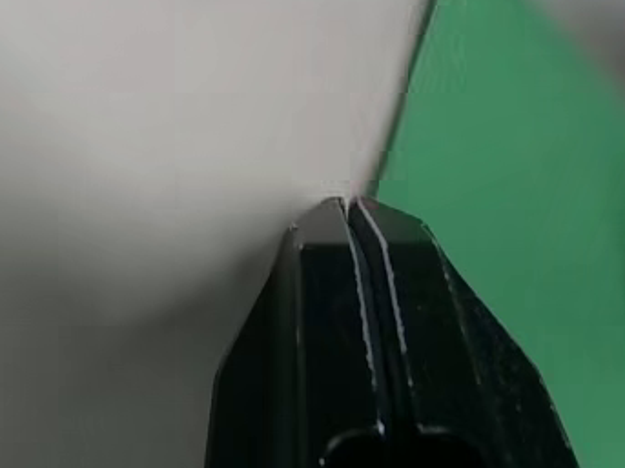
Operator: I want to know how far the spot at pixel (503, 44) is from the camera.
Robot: 13.0 cm
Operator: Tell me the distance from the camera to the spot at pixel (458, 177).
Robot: 11.2 cm
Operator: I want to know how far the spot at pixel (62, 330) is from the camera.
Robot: 8.5 cm
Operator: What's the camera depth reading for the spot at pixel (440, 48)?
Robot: 12.6 cm
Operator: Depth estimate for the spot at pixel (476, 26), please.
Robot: 13.0 cm
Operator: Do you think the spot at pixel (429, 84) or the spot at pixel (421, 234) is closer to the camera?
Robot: the spot at pixel (421, 234)
